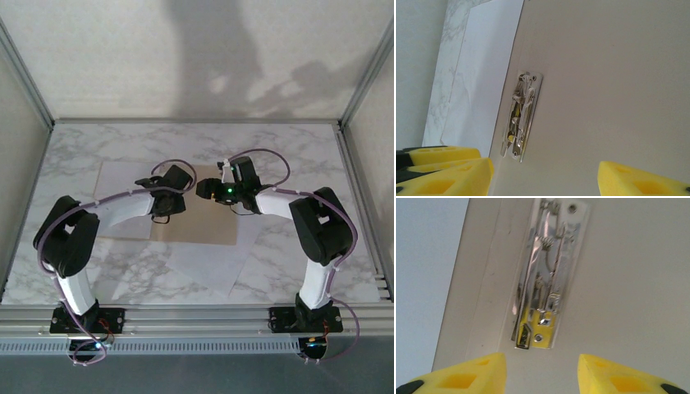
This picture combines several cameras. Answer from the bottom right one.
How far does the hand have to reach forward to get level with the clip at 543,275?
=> 0.05 m.
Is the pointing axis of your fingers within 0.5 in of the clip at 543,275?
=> No.
